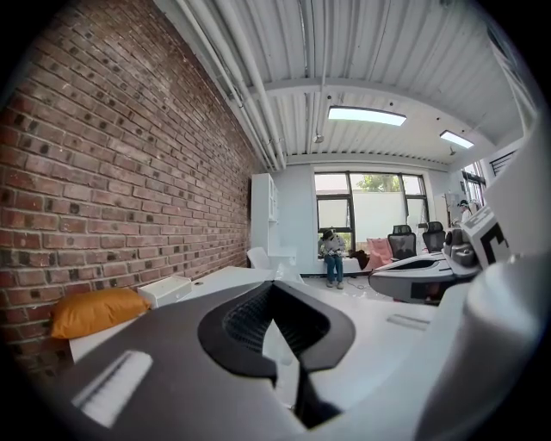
[request] Can you tell how far the spot at pixel (256, 143) is from the camera, in feet?
[reply] 6.5 feet
[request] Estimate the camera's range to the spot at pixel (306, 257). Report lengths in feet.
[reply] 9.3 feet
[request] Looking at this photo, what's the depth of the spot at pixel (219, 151), in feet?
[reply] 3.7 feet
[request] Which is farther away in this picture, the spot at pixel (294, 220) or the spot at pixel (168, 132)?
[reply] the spot at pixel (294, 220)
